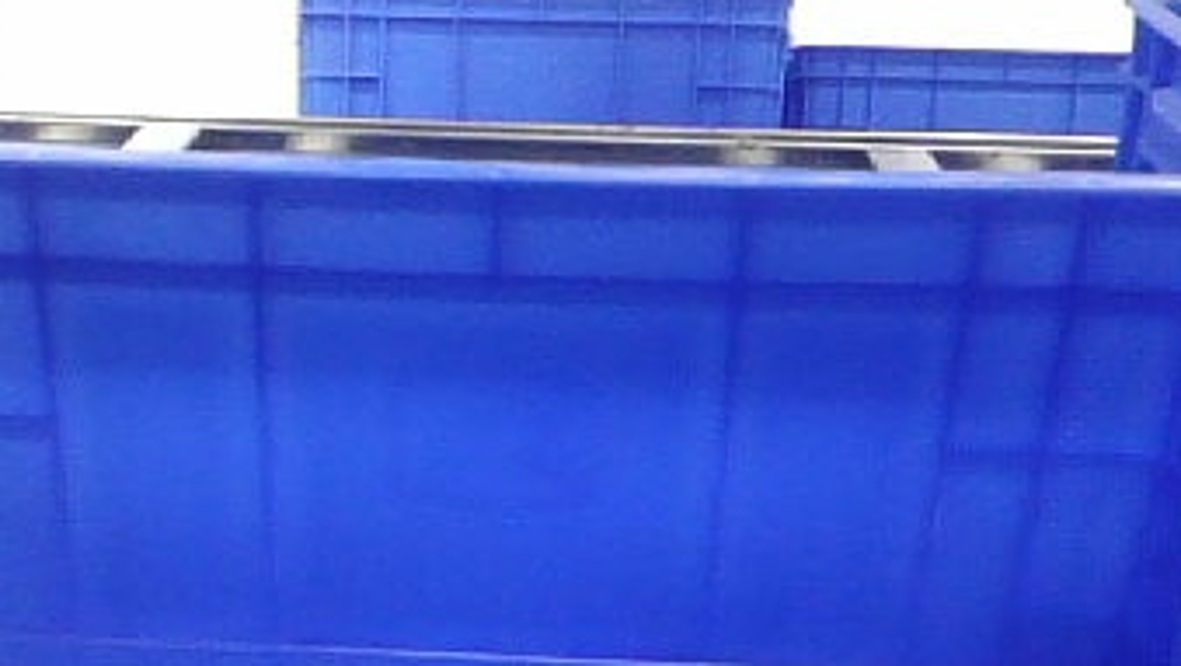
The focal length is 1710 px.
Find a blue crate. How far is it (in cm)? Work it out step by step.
Position in the image: (388, 43)
Opposite edges: (303, 46), (787, 59)
Span in pixels = √((787 - 303)² + (59 - 46)²) = 484 px
Actual span ≈ 42.3 cm
Depth = focal length × actual span / span in pixels = 1710 × 42.3 / 484 = 149.4 cm
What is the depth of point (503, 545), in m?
0.531
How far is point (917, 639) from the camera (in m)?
0.538
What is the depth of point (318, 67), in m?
1.519
